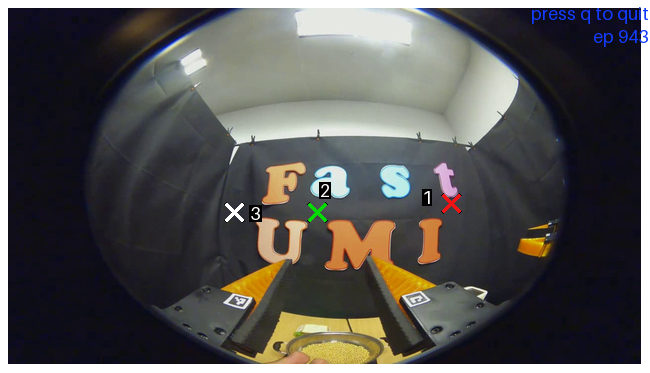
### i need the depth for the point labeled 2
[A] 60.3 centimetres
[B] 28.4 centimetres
[A]

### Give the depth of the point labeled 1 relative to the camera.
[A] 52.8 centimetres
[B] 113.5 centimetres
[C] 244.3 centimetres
[A]

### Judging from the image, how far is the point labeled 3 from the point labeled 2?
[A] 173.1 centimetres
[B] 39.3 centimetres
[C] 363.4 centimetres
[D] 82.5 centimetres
[B]

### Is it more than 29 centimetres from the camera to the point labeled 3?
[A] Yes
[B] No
[A]

